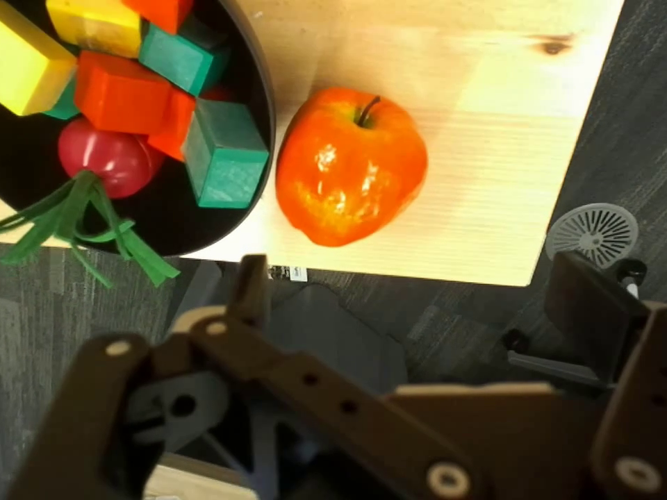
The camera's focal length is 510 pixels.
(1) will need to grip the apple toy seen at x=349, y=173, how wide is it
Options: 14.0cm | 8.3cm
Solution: 8.3cm
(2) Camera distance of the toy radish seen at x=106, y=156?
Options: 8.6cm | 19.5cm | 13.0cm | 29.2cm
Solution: 29.2cm
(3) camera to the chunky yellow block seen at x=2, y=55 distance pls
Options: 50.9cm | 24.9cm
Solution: 24.9cm
